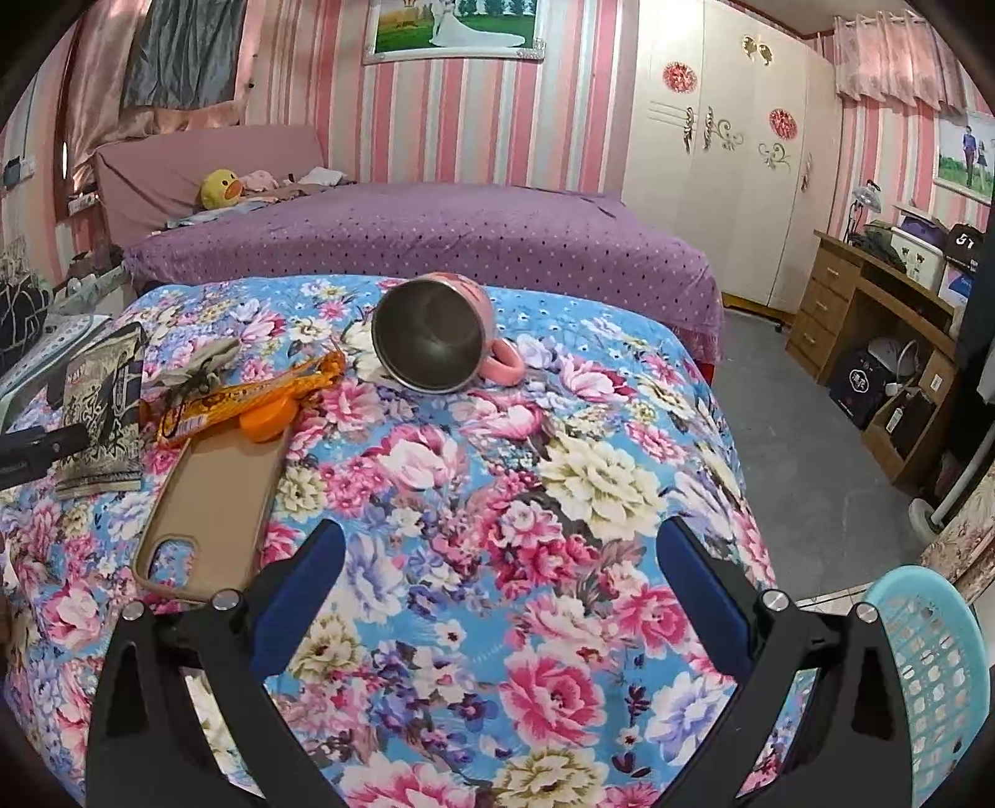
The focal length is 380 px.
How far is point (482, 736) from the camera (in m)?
0.094
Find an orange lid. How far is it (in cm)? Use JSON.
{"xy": [260, 424], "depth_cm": 19.2}
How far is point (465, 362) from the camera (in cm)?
25.6
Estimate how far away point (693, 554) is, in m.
0.087
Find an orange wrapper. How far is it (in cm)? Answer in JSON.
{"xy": [222, 405], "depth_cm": 20.6}
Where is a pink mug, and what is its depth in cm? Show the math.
Position in the image: (433, 324)
Edges: (439, 272), (453, 391)
Size in pixels = √((453 - 439)² + (391 - 272)²) = 120 px
Actual size ≈ 7.8 cm
Distance from the camera = focal length × actual size / size in pixels = 380 × 7.8 / 120 = 24.7 cm
